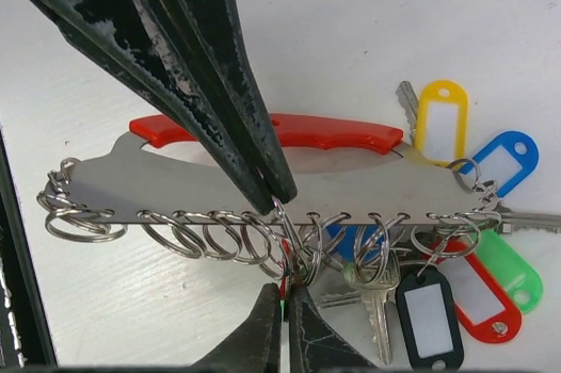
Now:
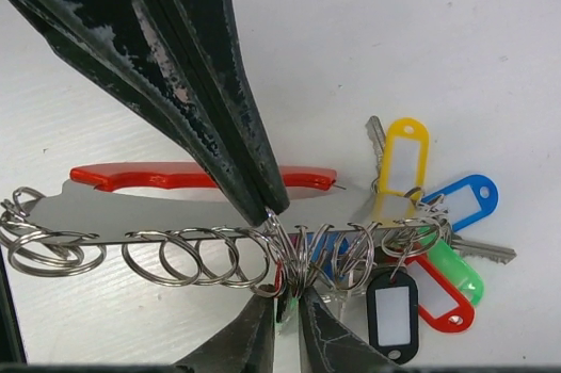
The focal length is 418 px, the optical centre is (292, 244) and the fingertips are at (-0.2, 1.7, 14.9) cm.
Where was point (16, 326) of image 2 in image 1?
[45, 321]
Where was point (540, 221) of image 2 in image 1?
out of view
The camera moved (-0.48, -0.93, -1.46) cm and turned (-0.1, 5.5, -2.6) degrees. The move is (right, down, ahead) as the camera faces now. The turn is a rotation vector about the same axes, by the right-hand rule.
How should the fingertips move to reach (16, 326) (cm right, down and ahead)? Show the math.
Same point in image 1: (45, 321)
Lens distortion: small
Without the rotation = (45, 321) rotated by (0.1, -5.5, 2.6) degrees = (-16, 312)
Disparity in x = -16 - 16 = -32 px
Pixels from centre = -16 - 292 = -308 px
Depth = (focal length · move right - pixels from centre · move ahead) / disparity = (418 · (-0.48) - (-308) · (-1.46)) / (-32) = (-200.64 - 449.68) / (-32) = -650.32 / (-32) = 20.3 cm
Right of the camera ≈ -13.6 cm
Down from the camera ≈ 4.0 cm
From the fingertips = (right, down, depth) - fingertips = (-13.6, 4.0, 20.3) - (-0.2, 1.7, 14.9) = (-13.4, 2.3, 5.4) cm
Between the fingers? no
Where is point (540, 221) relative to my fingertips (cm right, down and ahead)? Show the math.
Same point in image 1: out of view, so can't triangulate
Depth ≈ 20.6 cm
Right of the camera ≈ 12.4 cm
Down from the camera ≈ -1.2 cm
From the fingertips = (right, down, depth) - fingertips = (12.4, -1.2, 20.6) - (-0.2, 1.7, 14.9) = (12.6, -2.9, 5.7) cm
Between the fingers? no
